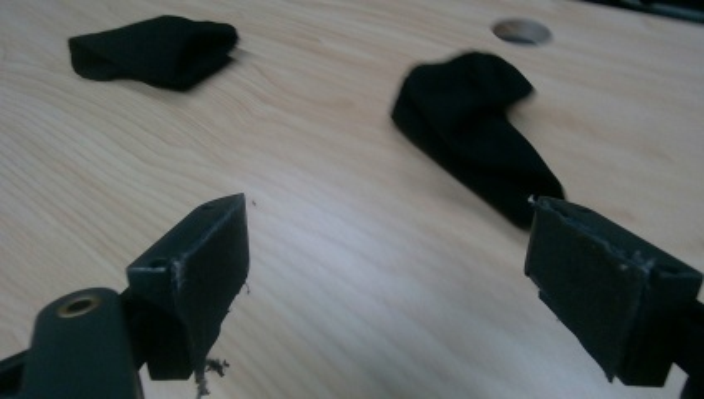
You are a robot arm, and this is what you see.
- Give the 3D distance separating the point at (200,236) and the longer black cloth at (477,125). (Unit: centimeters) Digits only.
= 15.9
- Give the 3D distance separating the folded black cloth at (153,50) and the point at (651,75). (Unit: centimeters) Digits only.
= 36.9
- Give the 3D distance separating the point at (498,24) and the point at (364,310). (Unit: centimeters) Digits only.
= 28.8
